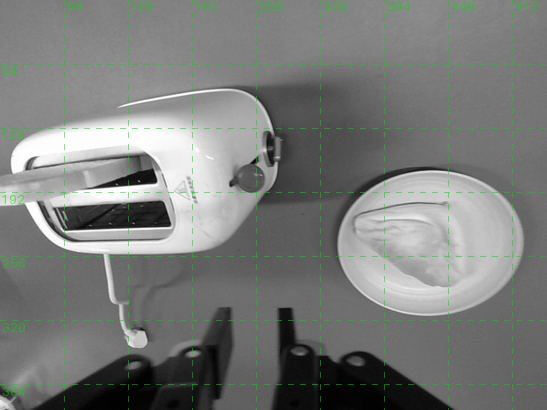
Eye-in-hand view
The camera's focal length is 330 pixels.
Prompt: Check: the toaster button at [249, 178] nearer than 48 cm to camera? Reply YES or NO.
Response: YES

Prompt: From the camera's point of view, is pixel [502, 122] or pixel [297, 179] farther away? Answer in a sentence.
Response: That's pixel [297, 179].

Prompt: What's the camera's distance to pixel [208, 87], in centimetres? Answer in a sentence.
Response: It's roughly 39.2 cm from the lens.

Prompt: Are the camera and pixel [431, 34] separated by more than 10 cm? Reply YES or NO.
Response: YES

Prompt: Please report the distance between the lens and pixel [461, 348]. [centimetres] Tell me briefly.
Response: Somewhere near 45.9 cm.

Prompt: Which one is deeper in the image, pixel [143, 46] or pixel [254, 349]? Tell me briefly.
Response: Looks like pixel [254, 349].

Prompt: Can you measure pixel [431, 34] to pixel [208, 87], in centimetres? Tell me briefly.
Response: Straight line: 24.5 cm.

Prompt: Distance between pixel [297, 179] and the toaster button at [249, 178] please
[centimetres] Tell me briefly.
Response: 15.2 cm

